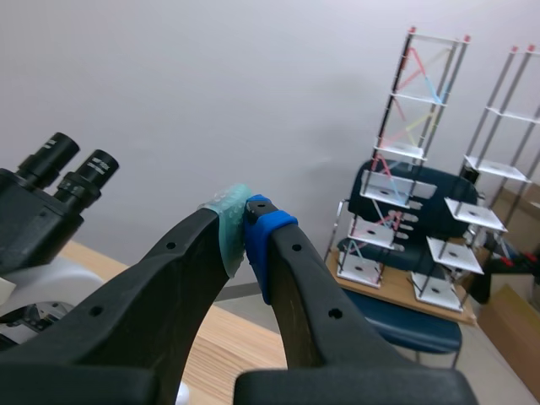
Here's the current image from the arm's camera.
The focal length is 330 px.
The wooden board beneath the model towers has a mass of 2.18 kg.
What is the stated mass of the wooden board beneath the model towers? 2.18 kg
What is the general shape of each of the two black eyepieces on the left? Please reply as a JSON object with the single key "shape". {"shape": "cylindrical"}
The surface at (423, 326) is how far from the blue chair near (405, 254)? (Unit: millimetres) 331
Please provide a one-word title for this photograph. Laboratory
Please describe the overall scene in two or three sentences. A dark gripper with teal and blue coverings near its fingertips extends over a light wooden tabletop, with a microscope to the left. In the background, tall model towers made of thin rods and white plates stand on a wooden board resting on a dark blue chair. A plain, pale wall fills much of the view behind them.
Which has the larger distance to the camera, the surface at (172, 164) or the surface at (49, 285)? surface at (172, 164)
is the camera less than 540 mm away from the blue chair near (405, 254) no
